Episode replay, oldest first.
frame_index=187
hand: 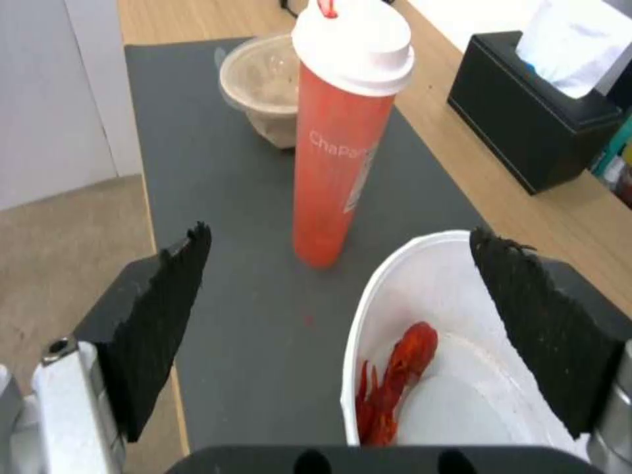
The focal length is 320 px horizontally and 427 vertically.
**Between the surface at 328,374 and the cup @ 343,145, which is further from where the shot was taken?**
The surface at 328,374.

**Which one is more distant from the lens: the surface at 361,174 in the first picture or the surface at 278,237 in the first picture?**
The surface at 278,237 in the first picture.

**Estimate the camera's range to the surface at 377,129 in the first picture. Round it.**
Approx. 10in.

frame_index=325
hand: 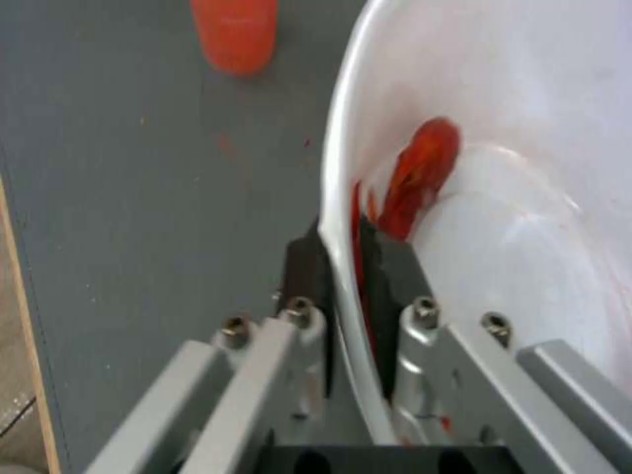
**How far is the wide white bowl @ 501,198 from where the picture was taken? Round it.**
Approx. 7in.

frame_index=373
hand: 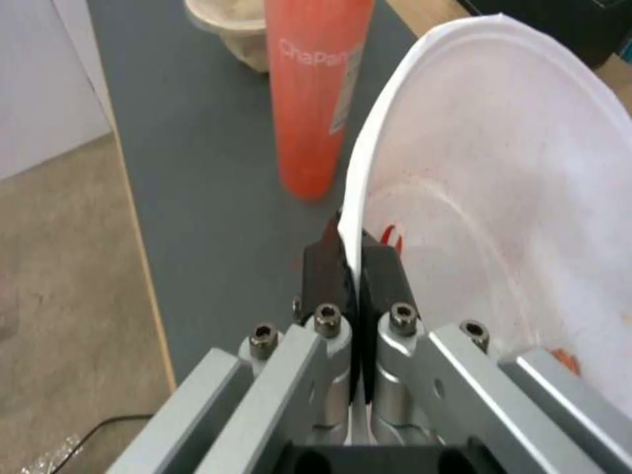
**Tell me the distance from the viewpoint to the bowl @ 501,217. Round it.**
Approx. 8in.

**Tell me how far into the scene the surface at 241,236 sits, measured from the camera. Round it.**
Approx. 12in.

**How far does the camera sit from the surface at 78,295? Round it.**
Approx. 39in.

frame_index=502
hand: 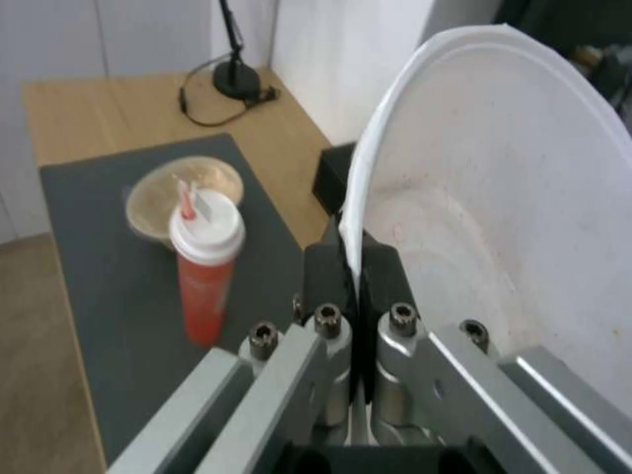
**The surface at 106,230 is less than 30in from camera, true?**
Yes.

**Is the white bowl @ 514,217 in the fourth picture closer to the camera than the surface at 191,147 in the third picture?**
Yes.

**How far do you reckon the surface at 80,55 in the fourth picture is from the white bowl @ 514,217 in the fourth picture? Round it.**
Approx. 55in.

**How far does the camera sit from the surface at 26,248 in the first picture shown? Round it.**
Approx. 43in.

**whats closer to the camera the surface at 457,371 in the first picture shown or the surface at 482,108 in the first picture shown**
The surface at 457,371 in the first picture shown.

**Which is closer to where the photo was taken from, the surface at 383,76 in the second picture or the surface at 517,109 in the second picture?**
The surface at 383,76 in the second picture.

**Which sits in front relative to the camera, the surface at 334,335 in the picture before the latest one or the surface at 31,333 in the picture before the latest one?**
The surface at 334,335 in the picture before the latest one.

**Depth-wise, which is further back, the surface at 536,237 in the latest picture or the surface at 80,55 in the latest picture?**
The surface at 80,55 in the latest picture.

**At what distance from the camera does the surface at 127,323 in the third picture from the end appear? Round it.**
Approx. 6in.

